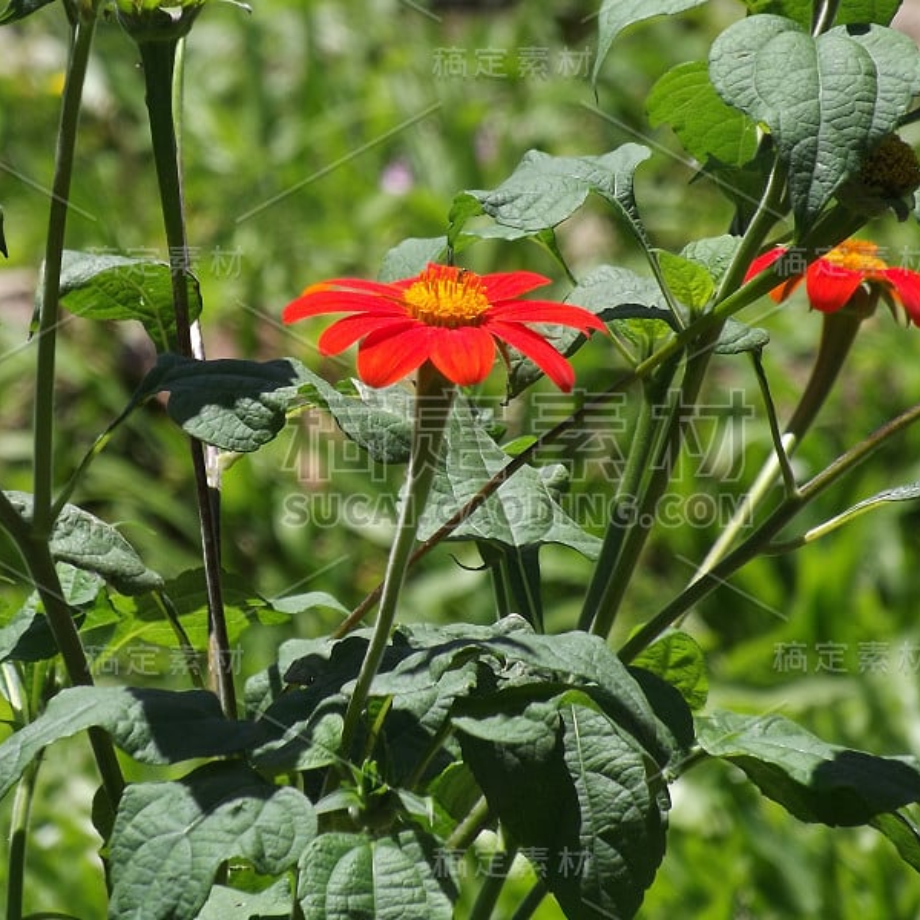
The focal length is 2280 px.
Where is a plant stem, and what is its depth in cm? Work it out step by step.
Pixel: (189, 348)
Endpoints: (157, 45), (230, 716)
Size in the image = √((230 − 157)² + (716 − 45)²) = 675 px
Actual size ≈ 16.2 cm
Depth = focal length × actual size / size in the image = 2280 × 16.2 / 675 = 54.7 cm
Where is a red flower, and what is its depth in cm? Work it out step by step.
Pixel: (442, 322)
Endpoints: (282, 316), (601, 328)
Size in the image = √((601 − 282)² + (328 − 316)²) = 319 px
Actual size ≈ 6.9 cm
Depth = focal length × actual size / size in the image = 2280 × 6.9 / 319 = 49.3 cm
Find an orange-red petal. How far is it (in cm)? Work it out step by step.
Pixel: (359, 330)
Endpoints: (318, 342), (408, 316)
Size in the image = √((408 − 318)² + (342 − 316)²) = 94 px
Actual size ≈ 2.0 cm
Depth = focal length × actual size / size in the image = 2280 × 2.0 / 94 = 48.5 cm
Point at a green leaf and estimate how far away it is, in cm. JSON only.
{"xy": [112, 715], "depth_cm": 48.2}
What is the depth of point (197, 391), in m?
0.508
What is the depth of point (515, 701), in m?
0.491
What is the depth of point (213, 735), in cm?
48.6
